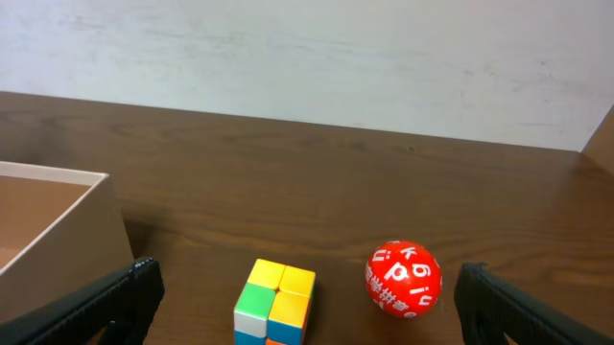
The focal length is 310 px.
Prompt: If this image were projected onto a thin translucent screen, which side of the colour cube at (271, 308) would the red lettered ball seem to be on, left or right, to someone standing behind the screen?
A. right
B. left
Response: B. left

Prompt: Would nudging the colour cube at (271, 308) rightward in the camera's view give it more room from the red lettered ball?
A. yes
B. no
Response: B. no

